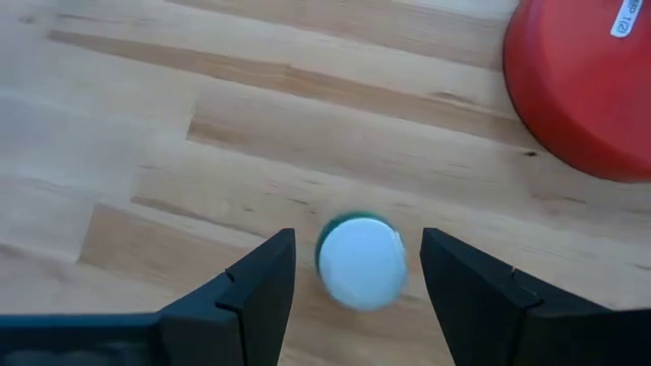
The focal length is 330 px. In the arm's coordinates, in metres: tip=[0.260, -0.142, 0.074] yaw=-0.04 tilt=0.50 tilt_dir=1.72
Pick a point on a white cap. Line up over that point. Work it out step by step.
White cap: at (362, 268)
Going straight down, the gripper lands at: (364, 239)
Offset right in the picture ≈ -0.001 m
Offset up in the picture ≈ -0.008 m
Picture right, in the arm's axes = (cos(yaw), sin(yaw)) = (cos(-0.04), sin(-0.04)) = (0.999, -0.040)
Picture up, in the arm's axes = (-sin(yaw), cos(yaw)) = (0.040, 0.999)
Move = offset right × picture right + offset up × picture up = -0.001 × (0.999, -0.040) + (-0.008) × (0.040, 0.999) = (-0.001, -0.008) m
Target = tip + move = (0.260, -0.142) + (-0.001, -0.008) = (0.259, -0.150) m
Distance to move = √((-0.001)² + (-0.008)²) = 0.008 m
Already lined up (within 0.02 m)? 0.008 < 0.02, so yes
